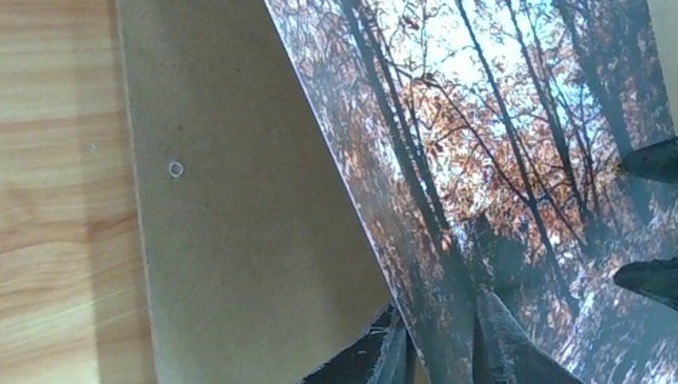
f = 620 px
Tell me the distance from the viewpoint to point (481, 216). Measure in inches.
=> Somewhere near 9.5 in.
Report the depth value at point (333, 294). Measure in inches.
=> It's about 8.2 in away.
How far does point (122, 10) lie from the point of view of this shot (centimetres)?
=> 17.7 cm, roughly.
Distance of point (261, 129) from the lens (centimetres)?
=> 19.6 cm, roughly.
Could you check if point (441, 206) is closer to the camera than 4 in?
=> No
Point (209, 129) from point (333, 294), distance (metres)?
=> Around 0.066 m.
